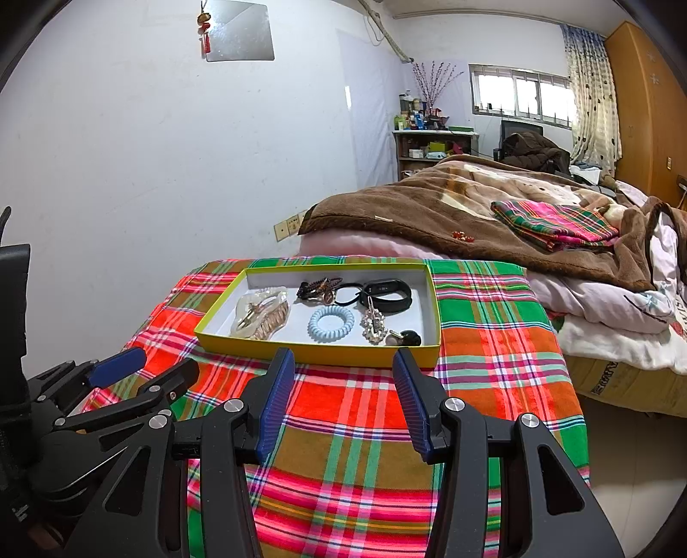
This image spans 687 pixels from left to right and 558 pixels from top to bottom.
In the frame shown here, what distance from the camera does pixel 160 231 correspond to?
804 mm

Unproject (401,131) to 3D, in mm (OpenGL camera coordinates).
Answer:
(529, 1384, -2004)

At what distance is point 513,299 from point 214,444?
369mm

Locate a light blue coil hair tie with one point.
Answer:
(331,324)

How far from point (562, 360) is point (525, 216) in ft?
1.807

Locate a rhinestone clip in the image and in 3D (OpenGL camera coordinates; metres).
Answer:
[374,326], at (0.037, -0.043, -0.296)

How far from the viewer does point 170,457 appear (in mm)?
54

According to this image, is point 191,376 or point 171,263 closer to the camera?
point 191,376

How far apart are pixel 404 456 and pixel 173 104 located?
1.172m

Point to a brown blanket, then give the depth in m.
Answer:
(408,206), 0.605 m

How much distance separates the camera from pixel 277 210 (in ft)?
4.151

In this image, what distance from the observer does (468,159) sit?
1.436 meters

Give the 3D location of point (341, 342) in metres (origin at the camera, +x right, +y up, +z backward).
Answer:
(0.000, -0.060, -0.288)

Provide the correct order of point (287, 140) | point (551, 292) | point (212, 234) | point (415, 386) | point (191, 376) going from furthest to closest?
point (287, 140) → point (212, 234) → point (551, 292) → point (191, 376) → point (415, 386)

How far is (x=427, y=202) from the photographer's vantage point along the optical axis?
0.649 metres

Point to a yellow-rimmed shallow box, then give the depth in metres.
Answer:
(318, 354), 0.256 metres

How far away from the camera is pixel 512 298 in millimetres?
309

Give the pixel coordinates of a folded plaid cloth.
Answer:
[554, 225]

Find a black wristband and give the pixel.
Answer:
(387,292)

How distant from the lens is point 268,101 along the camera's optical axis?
3.296ft

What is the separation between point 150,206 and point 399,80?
247.8 cm

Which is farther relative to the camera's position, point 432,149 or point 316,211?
point 432,149

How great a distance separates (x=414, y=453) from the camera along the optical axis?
0.570 feet
